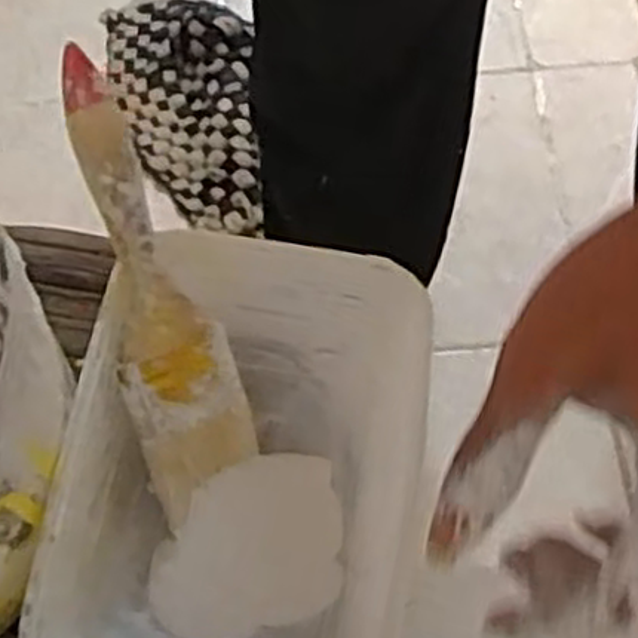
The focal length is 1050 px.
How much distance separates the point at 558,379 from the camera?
0.896 ft

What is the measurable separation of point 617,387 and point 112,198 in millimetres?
199

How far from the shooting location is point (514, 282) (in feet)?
3.169

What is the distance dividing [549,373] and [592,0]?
0.946m

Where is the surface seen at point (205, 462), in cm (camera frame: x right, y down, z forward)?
(-4.2, 5.3, 38.9)

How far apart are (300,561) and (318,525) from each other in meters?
0.015

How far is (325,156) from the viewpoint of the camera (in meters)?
0.610

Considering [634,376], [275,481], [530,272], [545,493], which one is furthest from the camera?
[530,272]

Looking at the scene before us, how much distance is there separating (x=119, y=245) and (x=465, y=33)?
0.374m

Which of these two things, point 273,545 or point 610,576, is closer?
point 610,576

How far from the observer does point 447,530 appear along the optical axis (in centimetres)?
28.4

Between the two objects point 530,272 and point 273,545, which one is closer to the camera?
point 273,545

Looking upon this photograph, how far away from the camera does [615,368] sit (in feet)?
0.871

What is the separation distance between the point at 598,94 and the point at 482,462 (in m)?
0.863

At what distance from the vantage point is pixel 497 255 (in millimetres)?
980

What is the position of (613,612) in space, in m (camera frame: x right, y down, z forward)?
(0.073, 0.073, 0.260)

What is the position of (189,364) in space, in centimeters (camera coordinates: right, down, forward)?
(-4.8, 1.7, 39.1)

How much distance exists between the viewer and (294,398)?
16.74 inches

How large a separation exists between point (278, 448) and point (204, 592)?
0.065 metres

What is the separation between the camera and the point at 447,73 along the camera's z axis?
2.233 feet

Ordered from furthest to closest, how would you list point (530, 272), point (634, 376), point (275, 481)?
point (530, 272) → point (275, 481) → point (634, 376)

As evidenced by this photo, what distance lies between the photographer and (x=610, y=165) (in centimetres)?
101.1

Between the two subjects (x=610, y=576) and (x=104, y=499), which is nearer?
(x=610, y=576)
